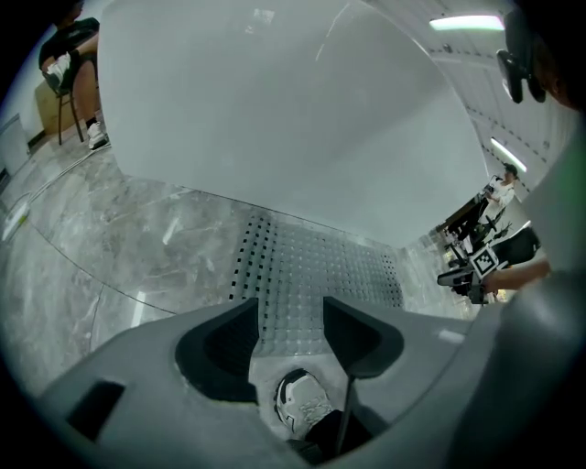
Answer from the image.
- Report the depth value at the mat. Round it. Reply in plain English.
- 39 centimeters.
